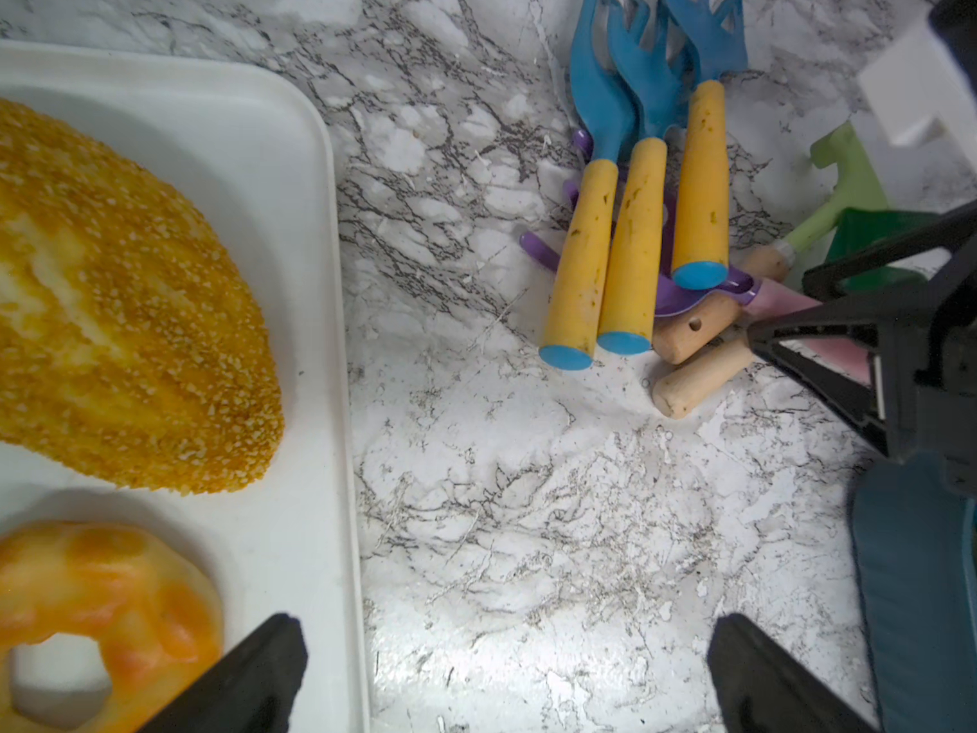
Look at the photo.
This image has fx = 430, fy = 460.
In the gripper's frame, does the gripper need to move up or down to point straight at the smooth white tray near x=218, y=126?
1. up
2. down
1
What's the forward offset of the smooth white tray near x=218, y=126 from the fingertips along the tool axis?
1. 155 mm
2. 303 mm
1
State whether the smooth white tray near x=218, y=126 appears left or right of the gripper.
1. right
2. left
2
